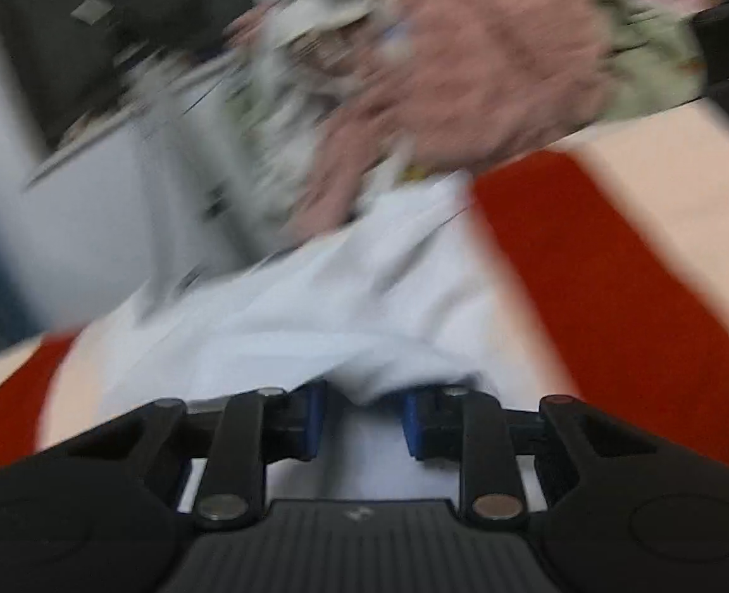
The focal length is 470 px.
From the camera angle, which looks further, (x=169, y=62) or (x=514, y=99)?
(x=169, y=62)

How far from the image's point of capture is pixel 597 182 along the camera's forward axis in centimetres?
25.8

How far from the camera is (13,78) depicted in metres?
1.154

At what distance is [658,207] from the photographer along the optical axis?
0.731 ft

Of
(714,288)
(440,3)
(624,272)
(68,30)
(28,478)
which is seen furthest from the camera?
(68,30)

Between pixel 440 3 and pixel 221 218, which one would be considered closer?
pixel 440 3

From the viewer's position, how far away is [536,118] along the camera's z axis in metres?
0.720

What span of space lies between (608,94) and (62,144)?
5.305 feet

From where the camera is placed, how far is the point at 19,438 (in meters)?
0.261

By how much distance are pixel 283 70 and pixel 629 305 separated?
32.11 inches

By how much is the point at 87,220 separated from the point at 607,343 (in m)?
1.596

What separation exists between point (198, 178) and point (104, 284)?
654mm

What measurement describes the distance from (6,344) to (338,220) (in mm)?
1369

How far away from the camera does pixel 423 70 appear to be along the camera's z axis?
70.2cm

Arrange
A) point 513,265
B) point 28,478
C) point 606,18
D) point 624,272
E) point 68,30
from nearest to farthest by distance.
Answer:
point 28,478 → point 624,272 → point 513,265 → point 606,18 → point 68,30

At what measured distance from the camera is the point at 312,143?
2.933ft

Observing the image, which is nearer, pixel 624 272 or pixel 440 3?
pixel 624 272

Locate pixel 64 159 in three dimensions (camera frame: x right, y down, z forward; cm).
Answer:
(-98.7, -43.1, 126.3)

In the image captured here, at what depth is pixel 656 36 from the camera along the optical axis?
731mm

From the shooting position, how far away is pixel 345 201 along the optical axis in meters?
0.845

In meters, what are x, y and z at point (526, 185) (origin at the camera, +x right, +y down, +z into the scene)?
(0.103, -0.069, 0.282)

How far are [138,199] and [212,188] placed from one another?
0.385 metres

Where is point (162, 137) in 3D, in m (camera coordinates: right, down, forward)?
(-0.533, -0.410, 1.103)
